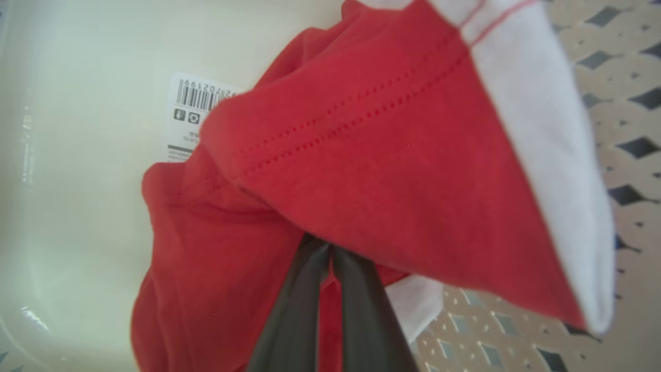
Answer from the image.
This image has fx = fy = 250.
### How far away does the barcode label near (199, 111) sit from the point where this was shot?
The camera is separated from the barcode label near (199, 111) by 0.125 m.

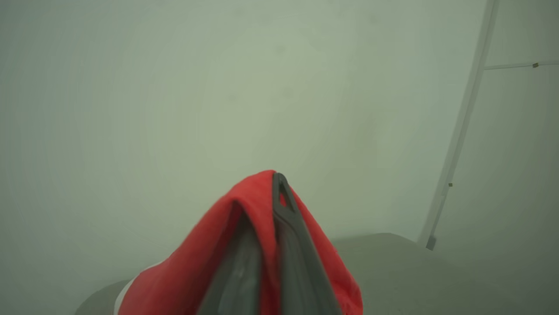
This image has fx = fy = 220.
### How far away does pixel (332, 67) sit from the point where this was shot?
The camera is separated from pixel (332, 67) by 0.613 m.

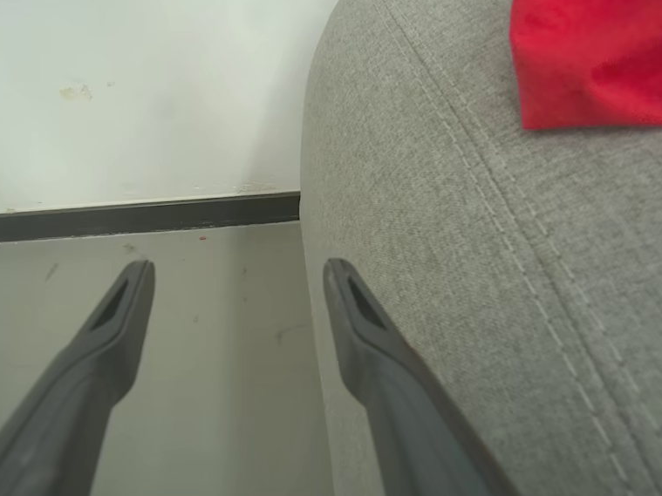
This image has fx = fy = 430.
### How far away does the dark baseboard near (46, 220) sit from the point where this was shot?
The camera is separated from the dark baseboard near (46, 220) by 0.524 m.

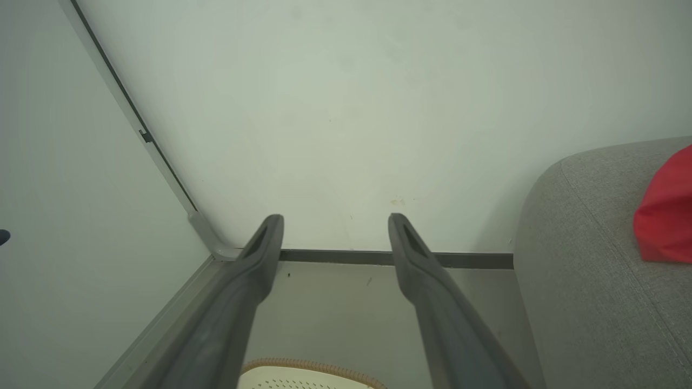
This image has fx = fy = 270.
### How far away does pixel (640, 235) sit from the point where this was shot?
The camera is separated from pixel (640, 235) by 0.222 m.

